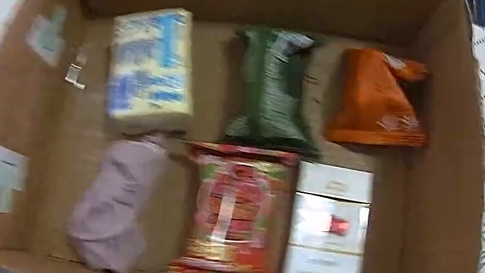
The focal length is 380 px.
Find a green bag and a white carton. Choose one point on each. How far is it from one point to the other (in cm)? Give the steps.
Green bag: at (275, 92), depth ≈ 27.5 cm
White carton: at (328, 235), depth ≈ 28.1 cm
Offset across the image ≈ 11.3 cm
Depth offset = 28.1 - 27.5 = 0.6 cm
Total distance = √(offset across the image² + depth offset²) = √(11.3² + 0.6²) = 11.3 cm
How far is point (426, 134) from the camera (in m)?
0.282
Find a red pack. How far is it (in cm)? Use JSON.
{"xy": [235, 223], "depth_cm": 27.0}
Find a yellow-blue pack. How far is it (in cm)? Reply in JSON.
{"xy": [152, 70], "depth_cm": 27.4}
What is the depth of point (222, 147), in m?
0.284
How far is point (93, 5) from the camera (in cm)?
31.8
